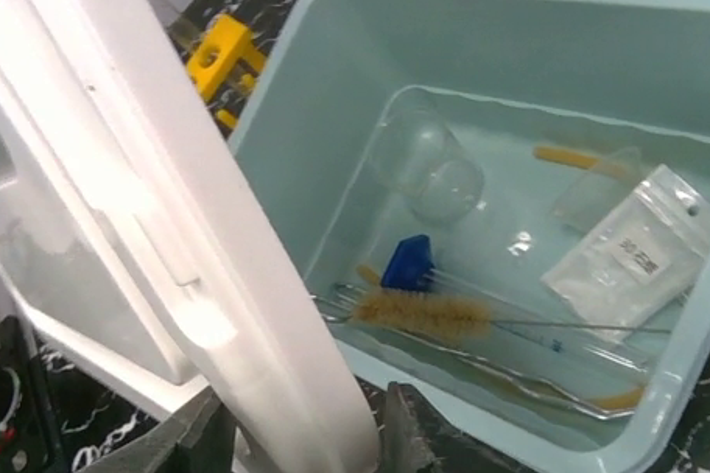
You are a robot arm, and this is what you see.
- Is the teal bin at (678, 73) closer to the image's right edge than to its left edge?
a) yes b) no
- a
- Hit the lid from its left side, as seen in the image: would it move toward the picture's middle?
a) yes b) no
- a
- A puck slides from the lid horizontally toward the right border of the image. Will it go over the image's central vertical line?
a) yes b) no
- a
